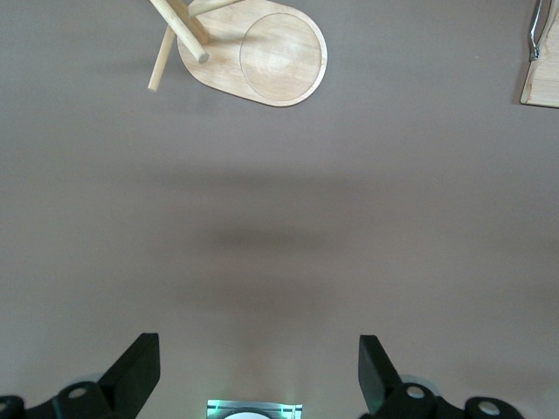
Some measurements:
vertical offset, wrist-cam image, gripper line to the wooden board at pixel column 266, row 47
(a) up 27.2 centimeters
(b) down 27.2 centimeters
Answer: (a)
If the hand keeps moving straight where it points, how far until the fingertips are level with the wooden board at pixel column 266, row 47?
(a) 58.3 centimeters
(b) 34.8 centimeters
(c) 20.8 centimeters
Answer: (b)
